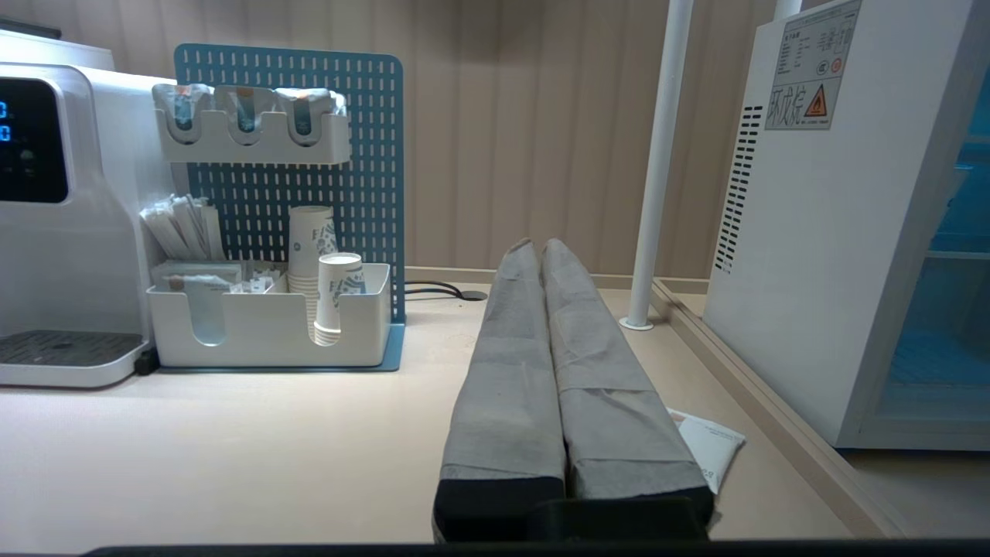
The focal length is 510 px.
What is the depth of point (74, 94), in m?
0.533
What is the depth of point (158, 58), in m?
0.889
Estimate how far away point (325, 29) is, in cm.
88.0
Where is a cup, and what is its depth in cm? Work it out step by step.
Position in the image: (342, 268)
Edges: (318, 290), (365, 292)
Size in the image = sqrt((365 - 318)^2 + (292 - 290)^2) = 47 px
Real size ≈ 5.6 cm
Distance = focal length * real size / size in the image = 510 * 5.6 / 47 = 60.8 cm
